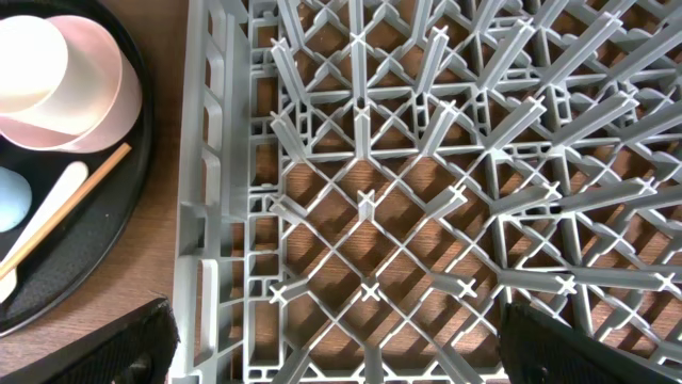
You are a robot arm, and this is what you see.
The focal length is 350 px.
the round tray at x=60, y=265 forward offset from fingertips along the gripper's pointing direction: 17.5 cm
left or right from the fingertips to the round tray at x=60, y=265: left
